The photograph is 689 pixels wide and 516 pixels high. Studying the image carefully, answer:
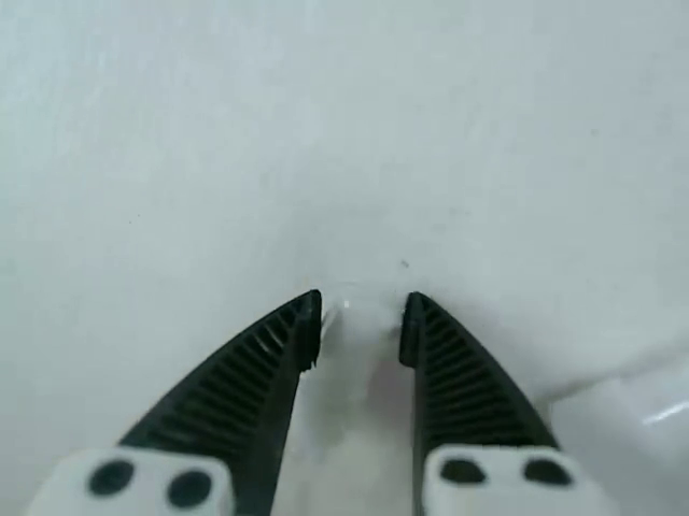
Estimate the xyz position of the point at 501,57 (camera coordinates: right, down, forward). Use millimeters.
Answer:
(34, -46, 111)

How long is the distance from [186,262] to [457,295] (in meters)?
0.084

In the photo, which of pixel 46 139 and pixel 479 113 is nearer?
pixel 479 113

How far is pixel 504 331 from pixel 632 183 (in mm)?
48

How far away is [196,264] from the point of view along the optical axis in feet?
0.503

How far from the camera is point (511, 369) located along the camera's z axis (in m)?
0.133

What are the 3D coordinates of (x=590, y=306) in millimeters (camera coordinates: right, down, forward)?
(59, 12, 121)

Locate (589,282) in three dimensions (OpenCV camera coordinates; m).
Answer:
(0.058, 0.006, 0.120)

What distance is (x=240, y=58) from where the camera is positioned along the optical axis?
0.428 feet

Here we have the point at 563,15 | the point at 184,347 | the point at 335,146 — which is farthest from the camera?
the point at 184,347

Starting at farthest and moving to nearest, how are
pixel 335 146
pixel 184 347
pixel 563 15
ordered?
pixel 184 347
pixel 335 146
pixel 563 15

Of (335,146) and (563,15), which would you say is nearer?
(563,15)

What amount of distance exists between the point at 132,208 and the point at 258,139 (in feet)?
0.166

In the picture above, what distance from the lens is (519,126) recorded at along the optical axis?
0.114 metres

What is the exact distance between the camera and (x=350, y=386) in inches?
5.88

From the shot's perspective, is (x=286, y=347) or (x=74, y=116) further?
(x=74, y=116)

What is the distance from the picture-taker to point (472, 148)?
0.391 ft

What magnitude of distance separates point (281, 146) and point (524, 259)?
7.2cm

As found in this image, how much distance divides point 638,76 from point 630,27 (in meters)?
0.010

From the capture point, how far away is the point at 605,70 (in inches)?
4.17

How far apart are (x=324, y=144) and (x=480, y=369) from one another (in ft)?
0.231

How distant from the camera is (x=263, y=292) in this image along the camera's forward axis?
149 mm

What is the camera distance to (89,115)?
0.150 m
